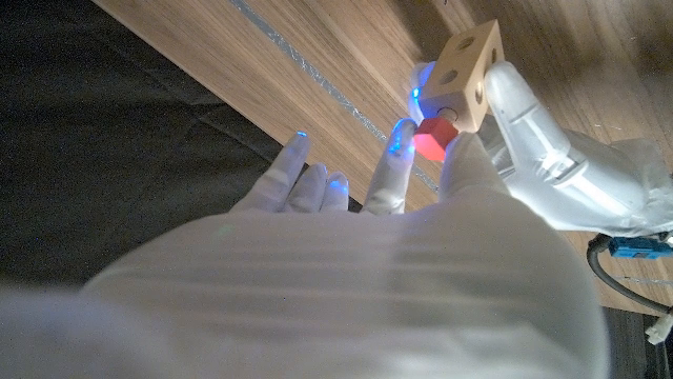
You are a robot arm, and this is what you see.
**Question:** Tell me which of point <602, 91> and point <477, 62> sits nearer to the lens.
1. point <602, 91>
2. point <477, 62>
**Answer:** 2.

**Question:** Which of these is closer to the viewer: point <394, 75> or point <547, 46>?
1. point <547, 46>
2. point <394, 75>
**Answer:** 1.

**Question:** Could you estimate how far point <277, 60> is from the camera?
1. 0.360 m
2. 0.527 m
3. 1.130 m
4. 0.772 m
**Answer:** 1.

